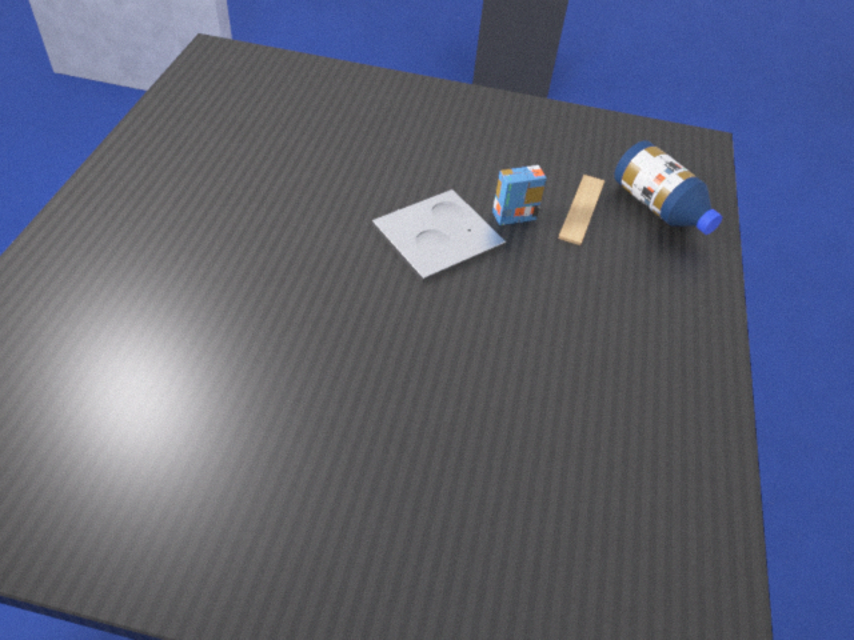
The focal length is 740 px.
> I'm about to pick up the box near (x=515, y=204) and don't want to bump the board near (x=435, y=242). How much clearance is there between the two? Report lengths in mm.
19
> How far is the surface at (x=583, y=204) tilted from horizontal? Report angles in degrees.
0
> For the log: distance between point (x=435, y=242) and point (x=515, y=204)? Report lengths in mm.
115
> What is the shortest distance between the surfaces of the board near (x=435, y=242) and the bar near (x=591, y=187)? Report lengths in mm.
75
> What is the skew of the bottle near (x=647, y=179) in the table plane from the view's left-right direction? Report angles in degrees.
56
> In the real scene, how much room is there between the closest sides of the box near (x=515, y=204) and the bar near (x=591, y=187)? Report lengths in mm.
36
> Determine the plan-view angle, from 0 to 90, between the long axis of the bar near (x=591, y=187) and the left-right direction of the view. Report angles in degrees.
69
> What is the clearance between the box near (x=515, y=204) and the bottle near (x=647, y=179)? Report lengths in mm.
127
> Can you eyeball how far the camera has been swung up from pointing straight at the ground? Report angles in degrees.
41
